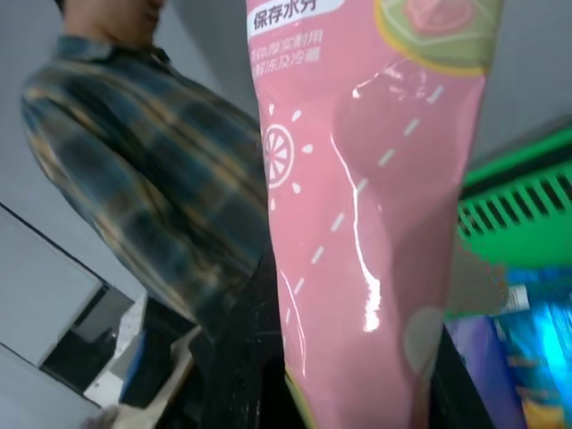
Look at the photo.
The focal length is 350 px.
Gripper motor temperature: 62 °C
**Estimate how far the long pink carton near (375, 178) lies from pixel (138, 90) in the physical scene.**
59.8 cm

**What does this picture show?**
A shiny pink package with Chinese writing is held up close to the camera, with a person in a plaid shirt and a green basket behind it.

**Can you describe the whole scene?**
A glossy pink package with white printing, including a drawing of a citrus slice, fills the middle of the view. Behind it on the left is a person in a plaid shirt, and on the right are a bright green slotted basket and some colorful blue and purple items. The view is tilted, and the background is blurry with a plain grey wall.

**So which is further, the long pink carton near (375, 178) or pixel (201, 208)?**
pixel (201, 208)

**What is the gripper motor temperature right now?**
62 °C

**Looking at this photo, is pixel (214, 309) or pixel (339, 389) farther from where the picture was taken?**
pixel (214, 309)

